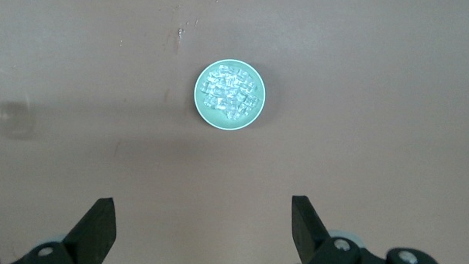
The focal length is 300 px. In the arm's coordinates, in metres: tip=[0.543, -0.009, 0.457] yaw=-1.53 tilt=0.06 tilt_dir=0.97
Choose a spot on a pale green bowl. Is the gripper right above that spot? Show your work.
Pale green bowl: pixel (215, 118)
Going straight down, the gripper lands at: (225, 104)
Error right in the image: about -0.020 m
Error up in the image: about -0.027 m
Image right, in the arm's axes = (cos(yaw), sin(yaw)) = (cos(-1.53), sin(-1.53)) = (0.041, -0.999)
Image up, in the arm's axes = (-sin(yaw), cos(yaw)) = (0.999, 0.041)
Move = error right * image right + error up * image up = -0.020 * (0.041, -0.999) + (-0.027) * (0.999, 0.041) = (-0.028, 0.019) m
Goal = tip + move = (0.543, -0.009) + (-0.028, 0.019) = (0.515, 0.010) m
Distance to move = sqrt((-0.028)^2 + 0.019^2) = 0.034 m
Lined up (within 0.02 m)? 0.034 >= 0.02, so no
